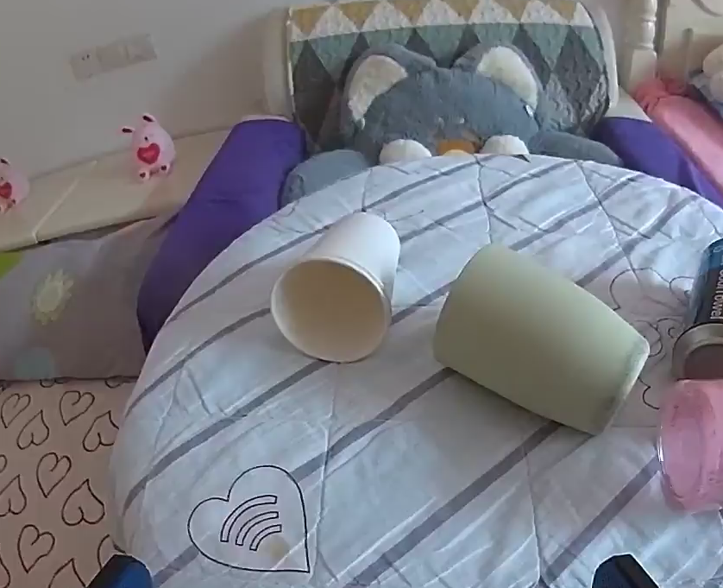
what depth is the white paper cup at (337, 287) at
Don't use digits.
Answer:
three hundred nineteen millimetres
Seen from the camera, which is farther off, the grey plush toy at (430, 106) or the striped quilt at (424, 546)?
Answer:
the grey plush toy
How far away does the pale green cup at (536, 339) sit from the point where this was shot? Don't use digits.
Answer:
two hundred fifty-nine millimetres
